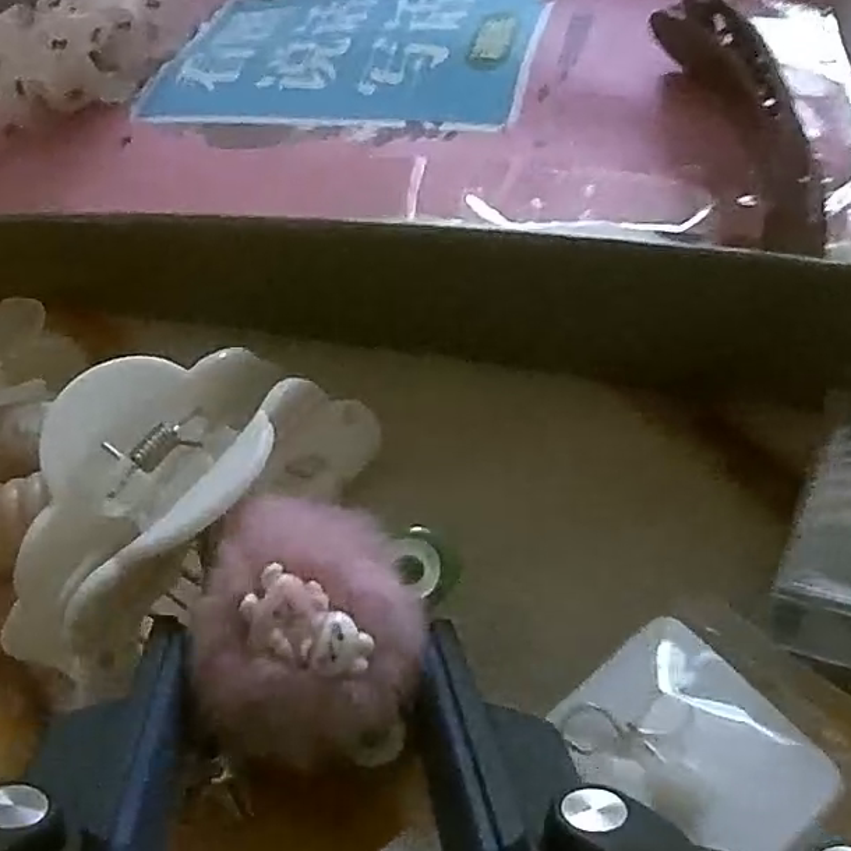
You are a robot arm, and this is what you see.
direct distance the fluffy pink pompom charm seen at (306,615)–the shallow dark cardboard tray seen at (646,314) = 8.0 cm
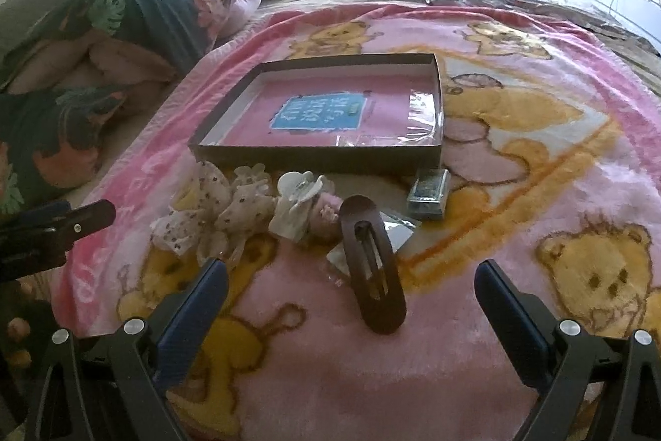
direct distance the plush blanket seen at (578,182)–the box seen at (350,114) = 29.2 cm
